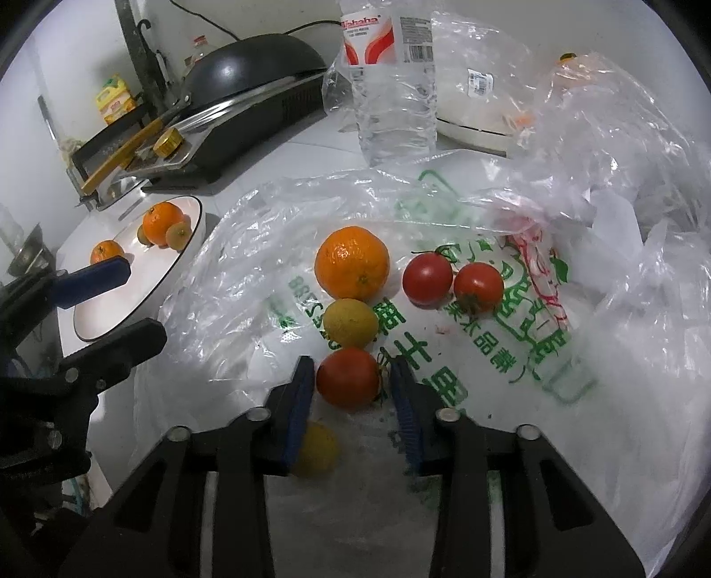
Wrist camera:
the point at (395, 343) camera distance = 13.8 centimeters
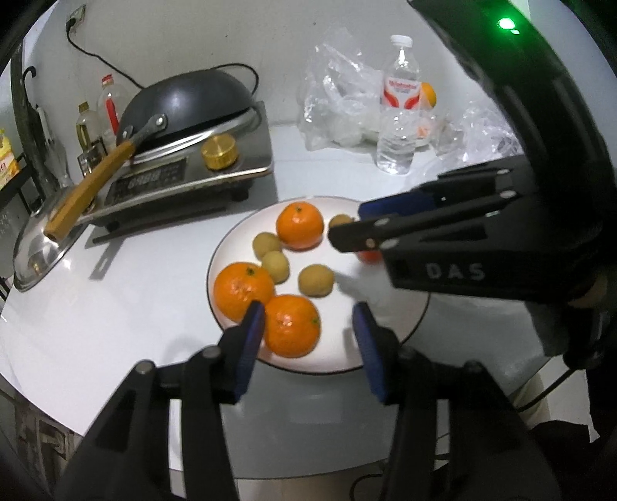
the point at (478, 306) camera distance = 16.6 centimeters
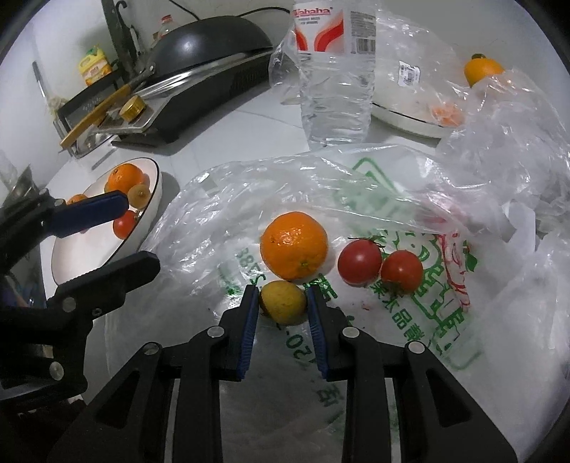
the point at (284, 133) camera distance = 25.2 centimeters
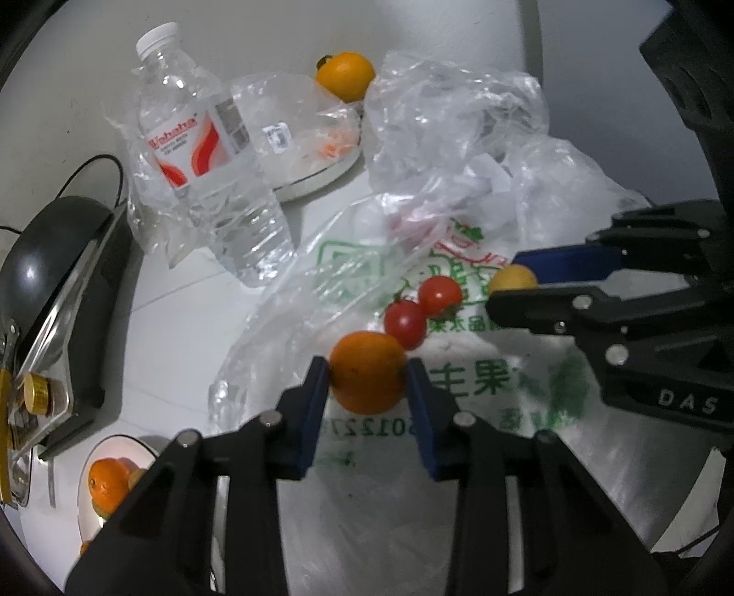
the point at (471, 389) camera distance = 14.3 centimeters
